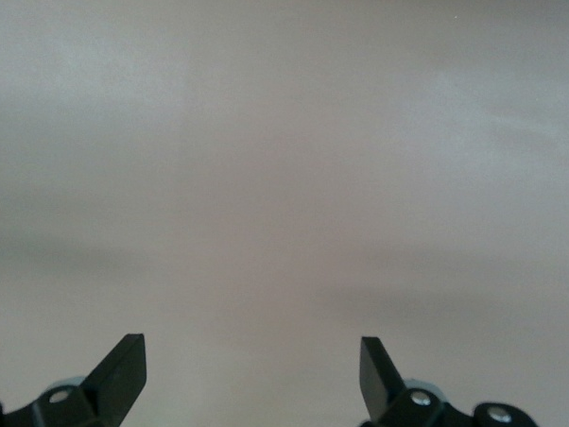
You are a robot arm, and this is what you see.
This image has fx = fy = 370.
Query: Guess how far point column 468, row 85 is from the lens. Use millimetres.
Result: Approximately 531 mm.
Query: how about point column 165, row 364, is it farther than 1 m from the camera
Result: No.
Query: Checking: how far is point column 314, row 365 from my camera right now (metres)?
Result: Approximately 0.602 m.
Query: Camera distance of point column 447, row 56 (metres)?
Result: Approximately 0.524 m.
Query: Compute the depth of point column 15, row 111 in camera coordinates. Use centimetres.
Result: Approximately 52.4 cm.
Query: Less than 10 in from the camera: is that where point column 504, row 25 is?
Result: No.
